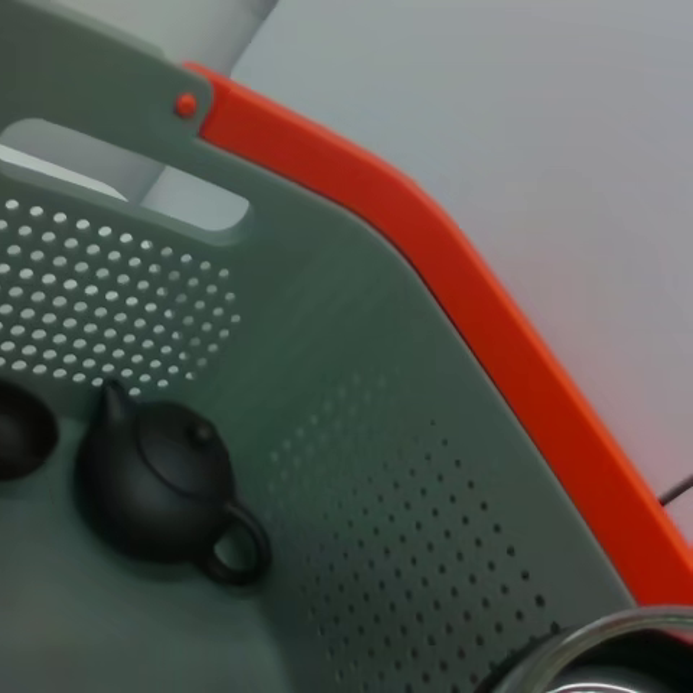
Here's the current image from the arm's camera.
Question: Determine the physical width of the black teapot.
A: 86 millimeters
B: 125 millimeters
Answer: A

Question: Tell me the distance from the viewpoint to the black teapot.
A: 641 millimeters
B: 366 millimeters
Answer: B

